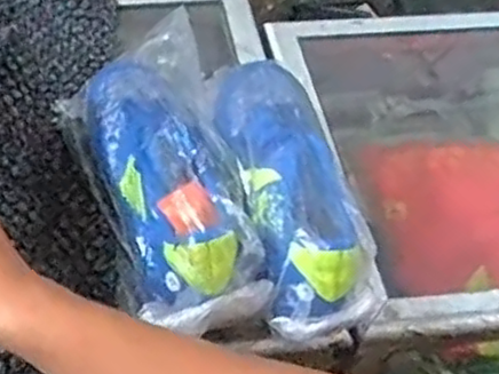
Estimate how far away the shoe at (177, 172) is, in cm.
58.5
